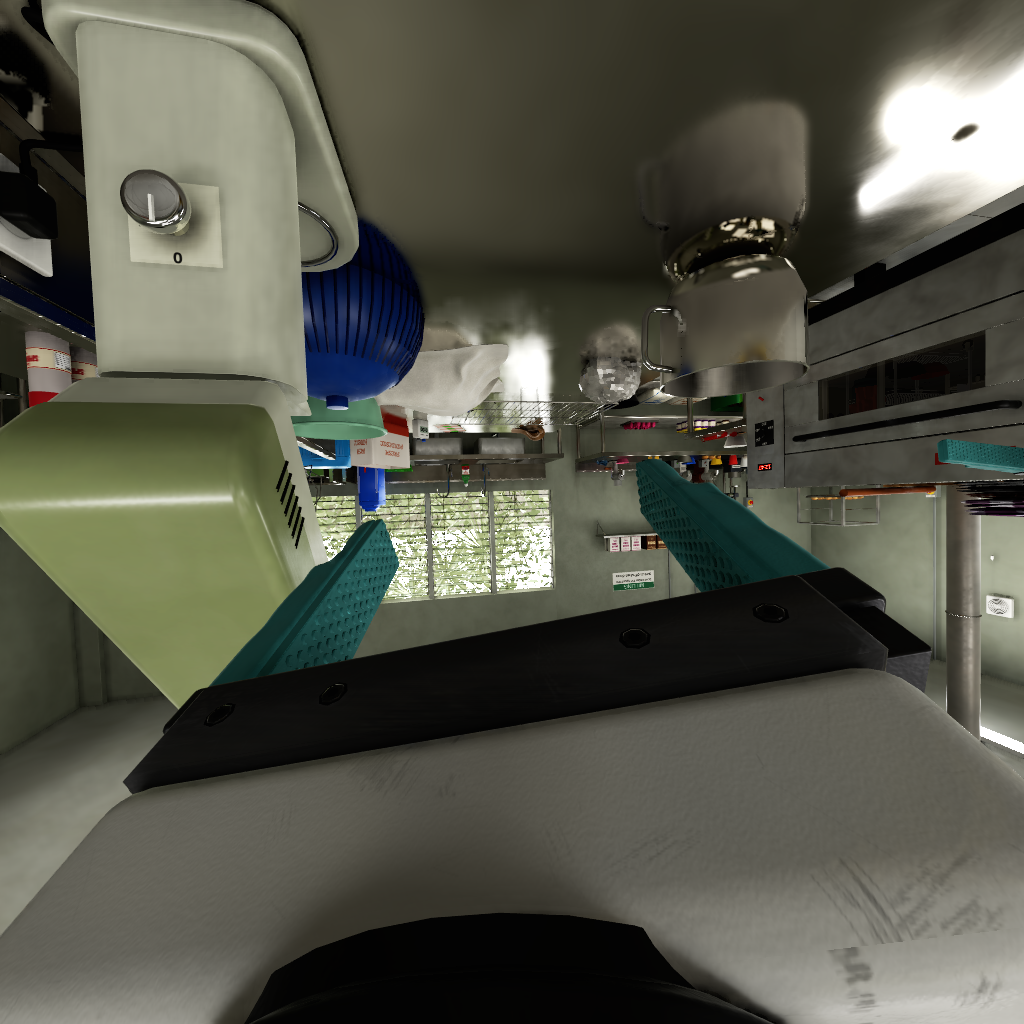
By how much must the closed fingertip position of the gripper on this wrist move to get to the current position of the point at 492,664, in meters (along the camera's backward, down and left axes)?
(0.118, 0.023, 0.003)

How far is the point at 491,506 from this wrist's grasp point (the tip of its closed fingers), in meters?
4.201

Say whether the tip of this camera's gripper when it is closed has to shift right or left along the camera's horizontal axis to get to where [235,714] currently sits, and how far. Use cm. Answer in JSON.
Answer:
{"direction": "left", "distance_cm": 4.7}

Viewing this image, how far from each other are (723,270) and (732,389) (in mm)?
224

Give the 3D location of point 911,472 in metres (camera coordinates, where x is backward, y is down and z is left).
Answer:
(-1.510, -0.141, -1.430)

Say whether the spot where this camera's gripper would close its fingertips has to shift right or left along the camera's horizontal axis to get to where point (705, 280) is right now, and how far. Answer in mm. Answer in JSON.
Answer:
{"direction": "right", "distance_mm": 268}

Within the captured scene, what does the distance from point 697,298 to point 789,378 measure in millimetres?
211

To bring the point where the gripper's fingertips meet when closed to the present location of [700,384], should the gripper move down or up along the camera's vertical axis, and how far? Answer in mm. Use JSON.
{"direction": "up", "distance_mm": 229}

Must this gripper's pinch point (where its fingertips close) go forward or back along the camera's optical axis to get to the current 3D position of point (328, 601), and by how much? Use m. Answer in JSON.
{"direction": "back", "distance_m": 0.056}

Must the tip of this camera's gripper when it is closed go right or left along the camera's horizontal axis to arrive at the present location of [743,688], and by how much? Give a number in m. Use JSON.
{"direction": "right", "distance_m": 0.030}

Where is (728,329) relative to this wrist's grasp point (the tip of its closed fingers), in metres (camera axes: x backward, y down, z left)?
(-0.377, -0.245, -0.289)

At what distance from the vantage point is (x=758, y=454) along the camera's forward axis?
2.188m

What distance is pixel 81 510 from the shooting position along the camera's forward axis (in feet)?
0.685

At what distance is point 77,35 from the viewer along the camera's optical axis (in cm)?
26.4

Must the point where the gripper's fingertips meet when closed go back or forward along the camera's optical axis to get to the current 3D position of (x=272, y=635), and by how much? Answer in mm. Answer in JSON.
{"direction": "back", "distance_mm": 73}

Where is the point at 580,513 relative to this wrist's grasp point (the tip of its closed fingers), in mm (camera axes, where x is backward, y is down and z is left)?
(-4382, 14, -741)

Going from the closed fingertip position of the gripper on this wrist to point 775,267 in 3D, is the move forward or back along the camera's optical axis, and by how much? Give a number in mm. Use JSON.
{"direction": "forward", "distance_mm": 373}

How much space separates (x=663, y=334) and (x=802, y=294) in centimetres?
17.9

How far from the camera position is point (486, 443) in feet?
12.483

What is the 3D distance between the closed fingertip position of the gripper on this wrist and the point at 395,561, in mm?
56
